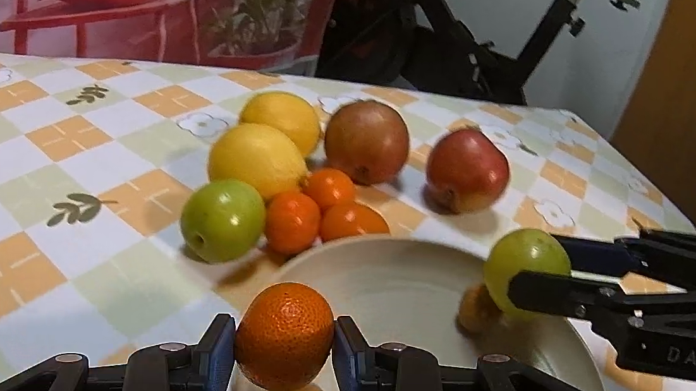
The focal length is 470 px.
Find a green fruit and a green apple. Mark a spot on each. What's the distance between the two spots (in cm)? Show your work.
Green fruit: pixel (527, 247), depth ≈ 21.0 cm
Green apple: pixel (225, 213), depth ≈ 25.2 cm
Difference in the image plane ≈ 15.2 cm
Depth difference = 25.2 − 21.0 = 4.2 cm
Distance = √(difference in the image plane² + depth difference²) = √(15.2² + 4.2²) = 15.8 cm
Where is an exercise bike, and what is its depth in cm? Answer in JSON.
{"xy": [372, 42], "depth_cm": 138.3}
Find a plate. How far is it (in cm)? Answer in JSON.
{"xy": [401, 288], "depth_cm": 26.9}
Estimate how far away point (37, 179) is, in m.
0.306
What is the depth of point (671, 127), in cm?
68.3
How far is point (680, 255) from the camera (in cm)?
18.0
